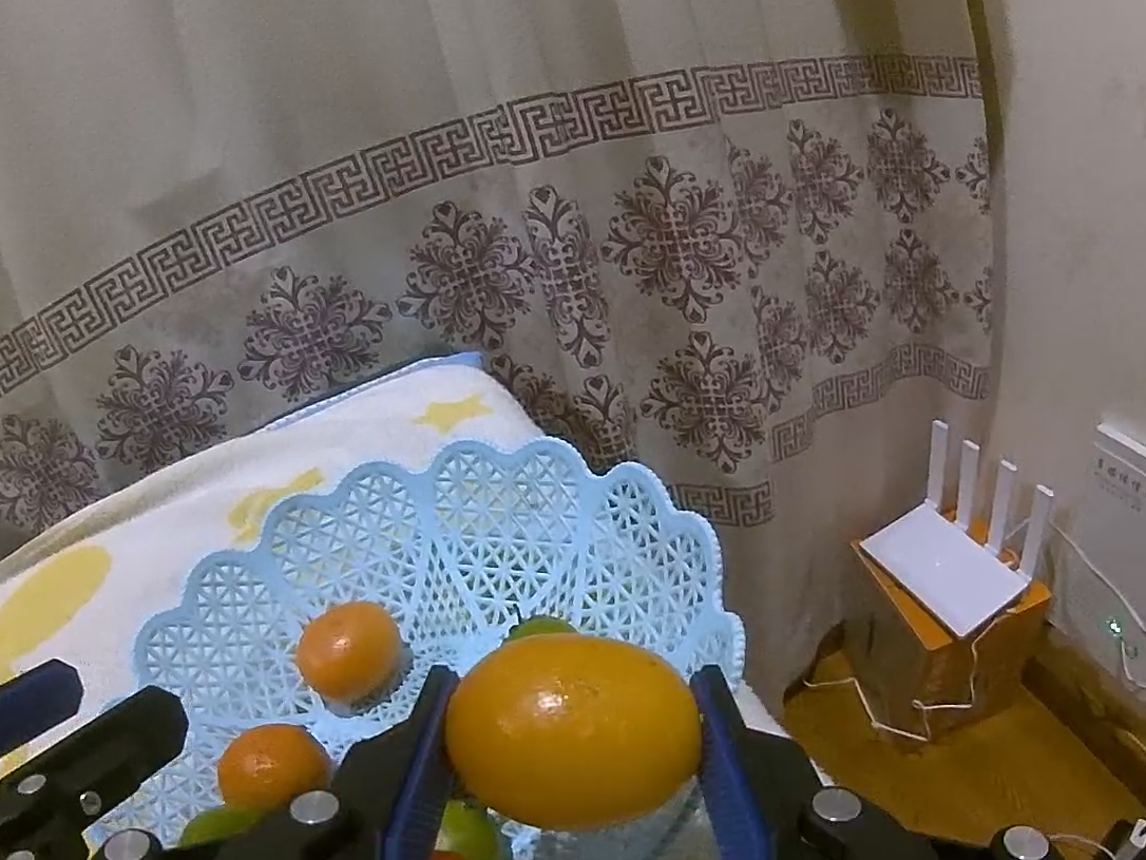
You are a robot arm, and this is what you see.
the orange box @ (x=908, y=661) → the green tomato @ (x=210, y=818) length: 85.2 centimeters
the large orange @ (x=568, y=732) width: 4.1 centimeters
d(the basket @ (x=480, y=541), the large orange @ (x=568, y=732)): 17.1 centimeters
the large orange @ (x=568, y=732) camera range: 9.5 centimeters
distance from camera to the basket: 26.1 centimeters
